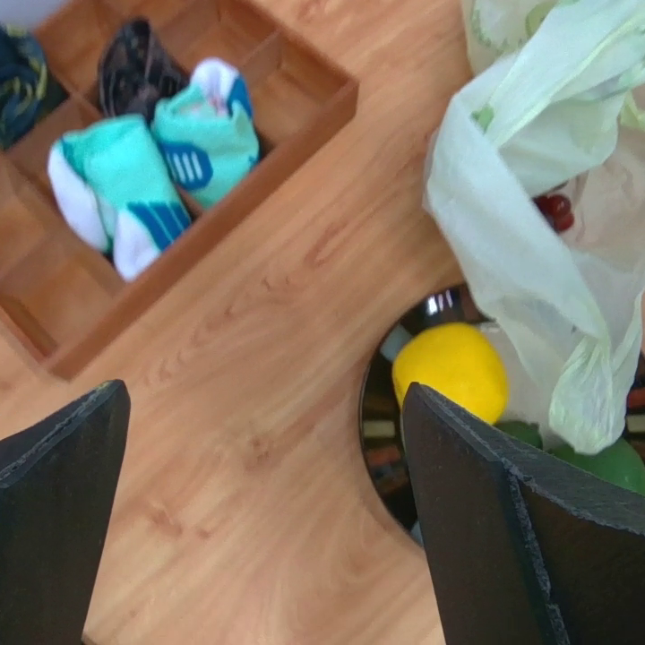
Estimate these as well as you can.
In the picture, does the yellow lemon at pixel [449, 361] sit to the left or to the right of the jaws of the gripper?
(A) left
(B) right
-> (B) right
In the photo, is the yellow lemon at pixel [449, 361] further right or further left than the bag at pixel [628, 86]?
(A) left
(B) right
-> (A) left
To get the bag at pixel [628, 86] to the yellow lemon at pixel [449, 361], which way does it have to go in the frame: down or up?
(A) up
(B) down
-> (B) down
Would the gripper's fingertips pass the yellow lemon at pixel [449, 361] on a forward move of 23 cm?
(A) Yes
(B) No
-> (A) Yes
